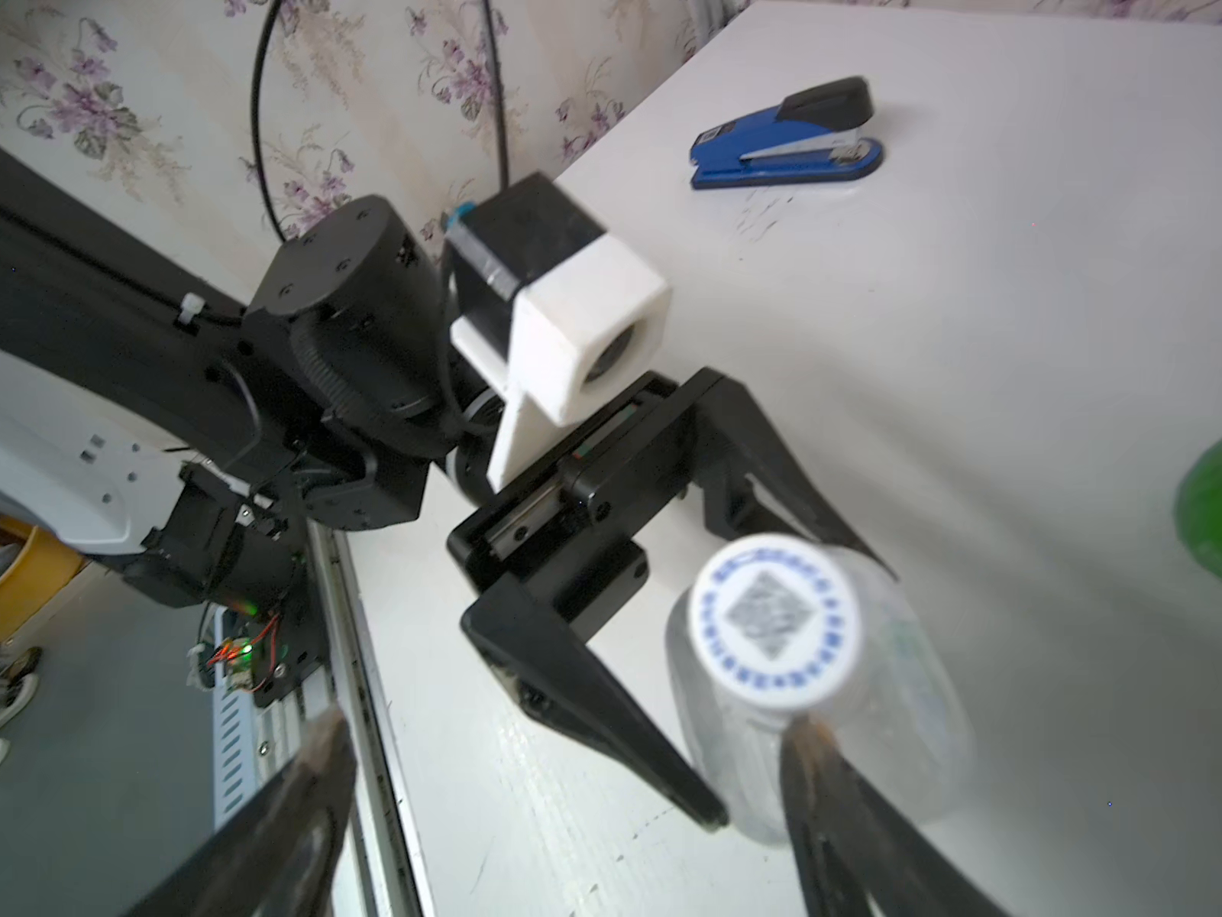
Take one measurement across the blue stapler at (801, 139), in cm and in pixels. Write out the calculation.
Physical size ≈ 13.5 cm
Edge pixels: (695, 165), (861, 125)
Apparent size = √((861 − 695)² + (165 − 125)²) = 171 px
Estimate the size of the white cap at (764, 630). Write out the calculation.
Physical size ≈ 2.8 cm
Edge pixels: (709, 672), (843, 572)
Apparent size = √((843 − 709)² + (672 − 572)²) = 167 px
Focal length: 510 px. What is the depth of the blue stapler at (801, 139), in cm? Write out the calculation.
Depth = focal length × physical size ÷ apparent size = 510 × 13.5 ÷ 171 = 40.3 cm
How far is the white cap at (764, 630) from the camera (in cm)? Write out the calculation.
Depth = focal length × physical size ÷ apparent size = 510 × 2.8 ÷ 167 = 8.6 cm
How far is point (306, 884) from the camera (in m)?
0.082
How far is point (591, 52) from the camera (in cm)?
65.0
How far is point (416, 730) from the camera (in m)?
0.342
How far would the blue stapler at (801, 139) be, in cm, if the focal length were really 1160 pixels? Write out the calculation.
Depth = focal length × physical size ÷ apparent size = 1160 × 13.5 ÷ 171 = 91.6 cm
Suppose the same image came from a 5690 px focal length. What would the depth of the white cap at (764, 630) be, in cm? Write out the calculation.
Depth = focal length × physical size ÷ apparent size = 5690 × 2.8 ÷ 167 = 95.4 cm
